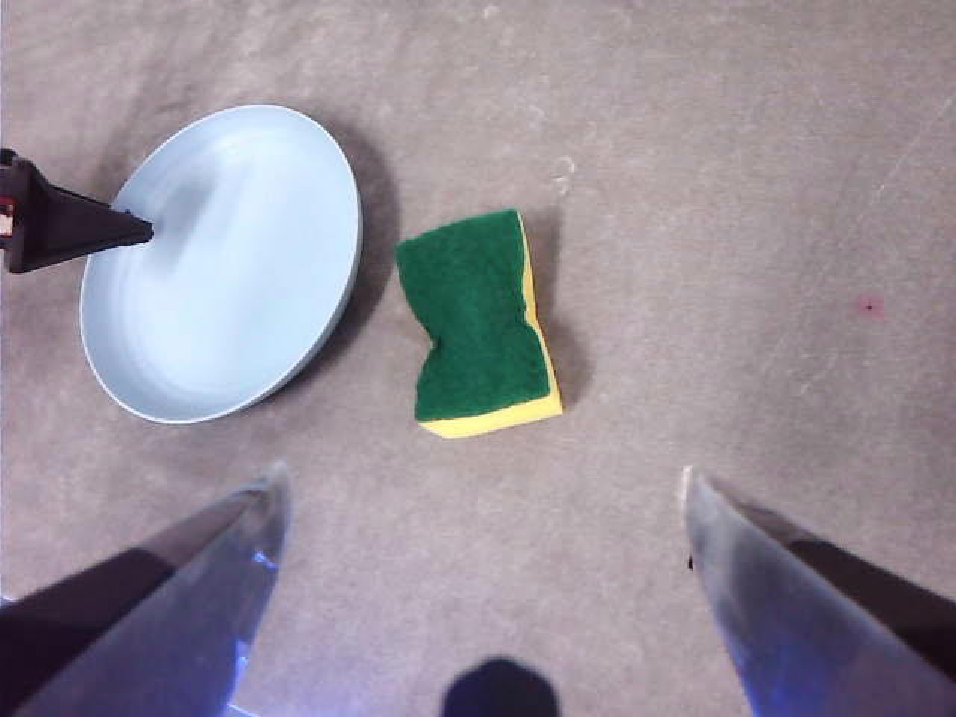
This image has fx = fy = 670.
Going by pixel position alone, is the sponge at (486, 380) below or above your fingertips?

above

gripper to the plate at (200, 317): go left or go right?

left

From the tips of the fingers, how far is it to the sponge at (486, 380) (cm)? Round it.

18 cm

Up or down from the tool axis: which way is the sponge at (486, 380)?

down

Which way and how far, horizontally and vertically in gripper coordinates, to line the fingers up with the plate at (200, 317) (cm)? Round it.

18 cm left, 6 cm down

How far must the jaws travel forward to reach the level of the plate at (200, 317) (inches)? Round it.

11 in

